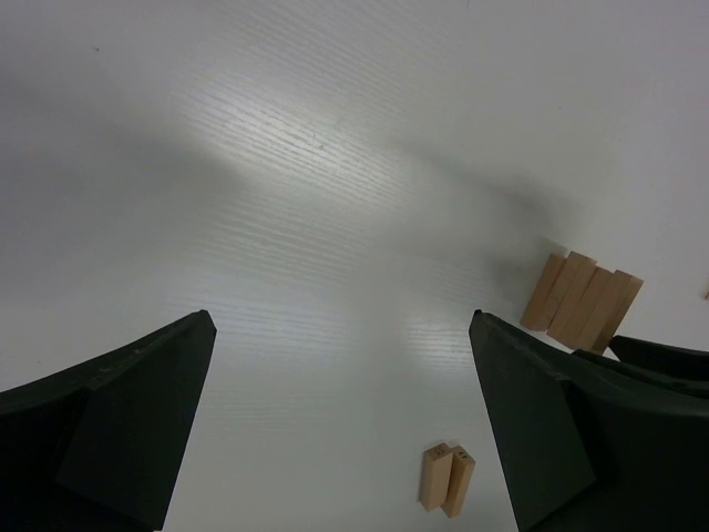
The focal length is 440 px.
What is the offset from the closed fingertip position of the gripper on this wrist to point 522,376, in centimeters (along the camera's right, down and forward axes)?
(4.5, 0.7, -4.7)

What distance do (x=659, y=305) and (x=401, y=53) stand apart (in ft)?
1.669

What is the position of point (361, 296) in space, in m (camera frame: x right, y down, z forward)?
(0.002, 0.021, 0.311)

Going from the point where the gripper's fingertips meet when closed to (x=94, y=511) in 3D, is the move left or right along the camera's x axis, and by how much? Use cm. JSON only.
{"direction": "left", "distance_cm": 4.4}

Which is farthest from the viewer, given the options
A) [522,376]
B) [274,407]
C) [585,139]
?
[585,139]

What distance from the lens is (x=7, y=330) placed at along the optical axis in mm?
211

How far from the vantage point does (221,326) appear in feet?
0.873

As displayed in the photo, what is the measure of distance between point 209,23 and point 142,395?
17.8cm

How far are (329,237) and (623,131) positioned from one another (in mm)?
294

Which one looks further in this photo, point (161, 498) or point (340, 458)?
point (340, 458)

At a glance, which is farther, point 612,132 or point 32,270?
point 612,132

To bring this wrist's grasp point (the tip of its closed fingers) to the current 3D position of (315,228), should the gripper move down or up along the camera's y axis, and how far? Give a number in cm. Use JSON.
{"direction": "up", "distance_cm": 4.2}

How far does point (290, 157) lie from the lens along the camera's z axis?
0.809ft

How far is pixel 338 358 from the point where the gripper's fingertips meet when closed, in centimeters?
18.1

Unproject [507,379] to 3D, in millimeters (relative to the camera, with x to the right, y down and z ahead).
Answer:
(39, 29, 112)

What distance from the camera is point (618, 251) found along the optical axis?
18.00 inches

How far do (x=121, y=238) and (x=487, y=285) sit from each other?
281 mm

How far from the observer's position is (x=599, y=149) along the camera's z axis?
1.239ft

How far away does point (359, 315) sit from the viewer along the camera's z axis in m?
0.317

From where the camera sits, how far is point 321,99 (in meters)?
0.242

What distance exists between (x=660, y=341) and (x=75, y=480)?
716 millimetres

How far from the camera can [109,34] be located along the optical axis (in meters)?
0.186

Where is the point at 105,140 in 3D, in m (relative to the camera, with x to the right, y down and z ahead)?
(-0.118, -0.059, 0.200)

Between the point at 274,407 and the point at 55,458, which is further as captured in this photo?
the point at 274,407

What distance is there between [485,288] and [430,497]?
0.227 metres

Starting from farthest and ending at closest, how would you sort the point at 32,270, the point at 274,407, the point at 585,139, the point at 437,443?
the point at 437,443
the point at 585,139
the point at 274,407
the point at 32,270

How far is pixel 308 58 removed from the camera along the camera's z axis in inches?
9.06
